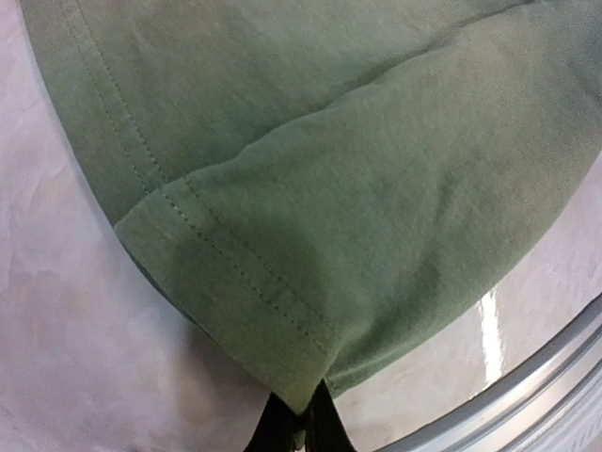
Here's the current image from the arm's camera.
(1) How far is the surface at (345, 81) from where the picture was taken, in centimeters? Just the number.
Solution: 9.7
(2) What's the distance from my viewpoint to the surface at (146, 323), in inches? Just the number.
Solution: 3.5
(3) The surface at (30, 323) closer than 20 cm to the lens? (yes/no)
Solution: yes
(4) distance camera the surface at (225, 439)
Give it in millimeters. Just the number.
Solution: 93
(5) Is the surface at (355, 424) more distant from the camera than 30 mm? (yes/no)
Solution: yes
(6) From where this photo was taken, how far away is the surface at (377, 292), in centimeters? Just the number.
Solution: 9.7
